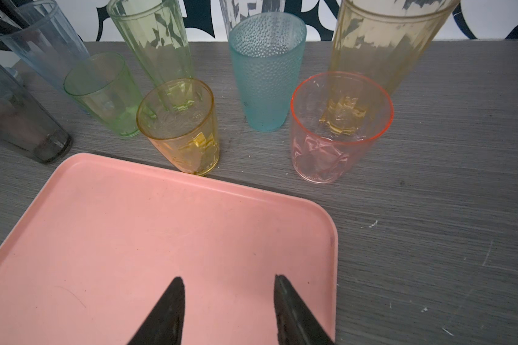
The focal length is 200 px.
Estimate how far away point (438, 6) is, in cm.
16.7
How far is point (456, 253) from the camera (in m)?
0.192
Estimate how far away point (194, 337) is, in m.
0.189
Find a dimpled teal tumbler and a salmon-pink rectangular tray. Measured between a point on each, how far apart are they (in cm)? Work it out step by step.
Dimpled teal tumbler: at (268, 38), depth ≈ 23.9 cm
Salmon-pink rectangular tray: at (121, 225), depth ≈ 25.4 cm
Difference across the image ≈ 27.5 cm
Depth difference = 25.4 - 23.9 = 1.5 cm
Straight-line distance = √(difference across the image² + depth difference²) = √(27.5² + 1.5²) = 27.5 cm
